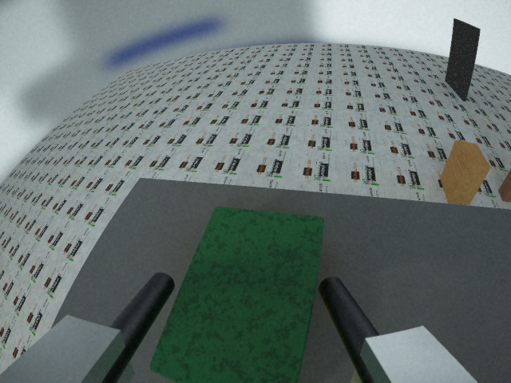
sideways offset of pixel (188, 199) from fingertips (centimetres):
left: 5
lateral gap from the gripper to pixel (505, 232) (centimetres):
right: 21
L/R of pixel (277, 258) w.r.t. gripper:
right
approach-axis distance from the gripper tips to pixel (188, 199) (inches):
4
